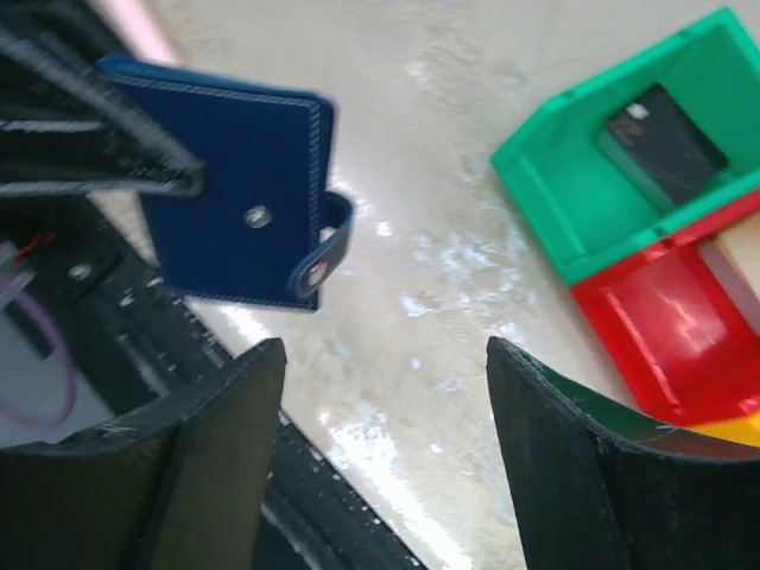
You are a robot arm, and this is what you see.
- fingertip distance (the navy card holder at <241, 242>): 8.4 cm
